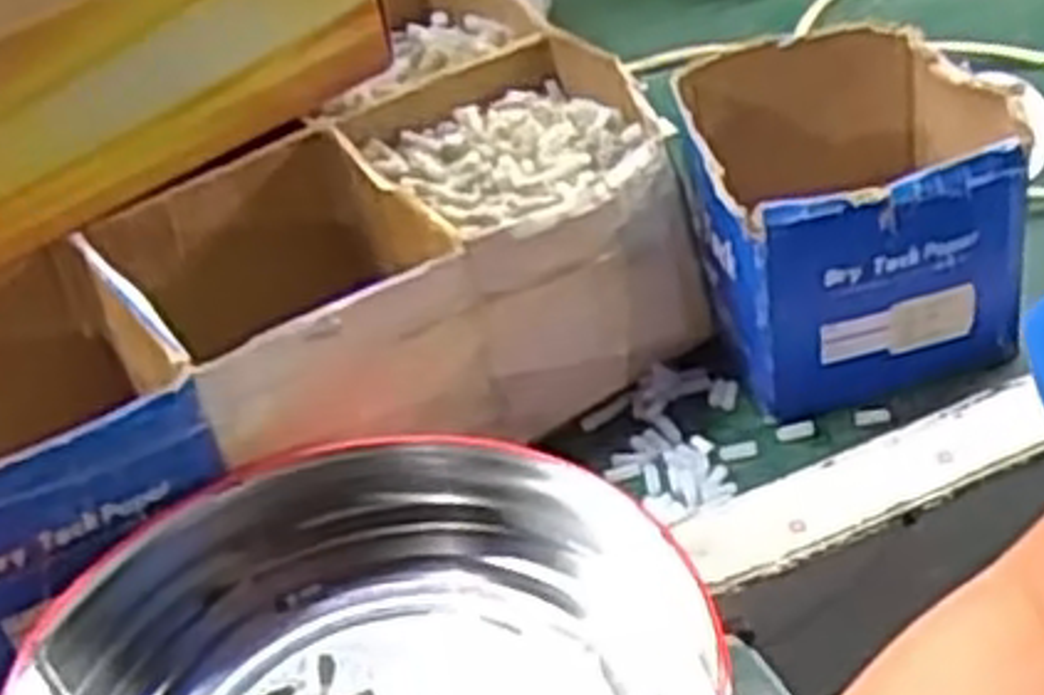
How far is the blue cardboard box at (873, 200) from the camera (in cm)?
70.6
